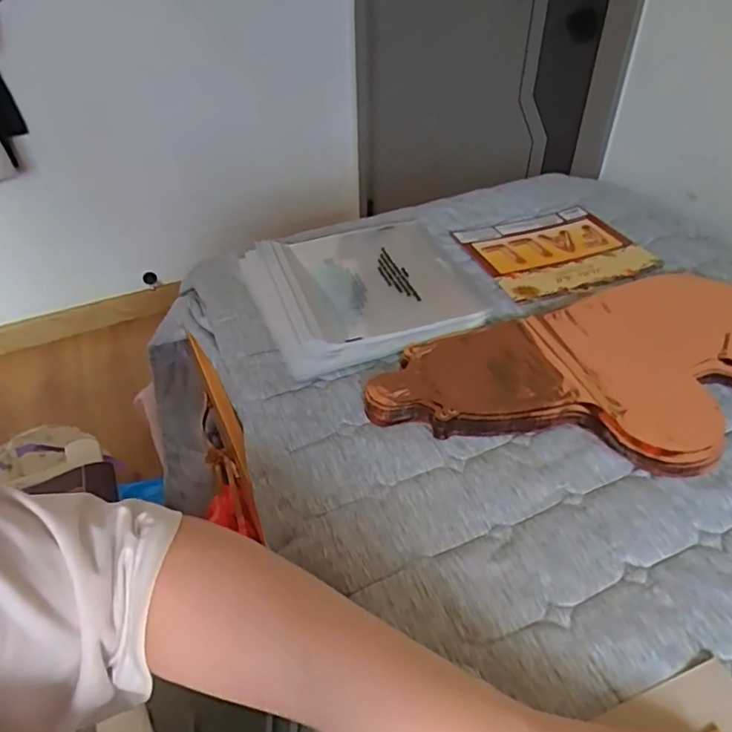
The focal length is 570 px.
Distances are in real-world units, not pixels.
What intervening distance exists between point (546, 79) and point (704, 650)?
1.08 m

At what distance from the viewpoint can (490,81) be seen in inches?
53.17

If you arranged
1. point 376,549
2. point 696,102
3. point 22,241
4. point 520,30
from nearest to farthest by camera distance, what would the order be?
point 376,549 → point 696,102 → point 520,30 → point 22,241

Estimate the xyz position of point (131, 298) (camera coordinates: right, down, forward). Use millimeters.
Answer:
(-685, -197, 1656)

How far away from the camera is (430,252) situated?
658mm

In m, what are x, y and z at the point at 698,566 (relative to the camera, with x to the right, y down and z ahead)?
(0.223, 0.134, 0.379)

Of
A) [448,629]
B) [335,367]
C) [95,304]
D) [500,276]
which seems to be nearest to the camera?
[448,629]

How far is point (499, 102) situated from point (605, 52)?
21.55 inches

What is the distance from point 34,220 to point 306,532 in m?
1.29

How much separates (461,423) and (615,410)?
135mm

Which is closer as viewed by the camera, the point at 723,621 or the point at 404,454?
the point at 723,621

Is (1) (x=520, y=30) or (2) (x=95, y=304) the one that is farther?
(2) (x=95, y=304)

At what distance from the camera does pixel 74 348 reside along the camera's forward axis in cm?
162.4

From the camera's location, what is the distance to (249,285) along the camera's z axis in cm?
59.9

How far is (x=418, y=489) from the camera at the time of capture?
43.0 cm

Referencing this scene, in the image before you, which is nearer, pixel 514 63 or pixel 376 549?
pixel 376 549

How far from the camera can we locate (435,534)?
1.303 feet

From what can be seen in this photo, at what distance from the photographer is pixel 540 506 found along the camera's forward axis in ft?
1.38

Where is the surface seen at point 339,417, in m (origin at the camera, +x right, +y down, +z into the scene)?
(-0.023, 0.044, 0.484)

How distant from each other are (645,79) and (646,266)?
448 millimetres

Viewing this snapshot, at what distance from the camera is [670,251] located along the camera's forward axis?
0.68 metres

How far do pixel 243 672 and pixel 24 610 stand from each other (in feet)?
0.41

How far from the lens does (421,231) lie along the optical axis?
2.251 ft
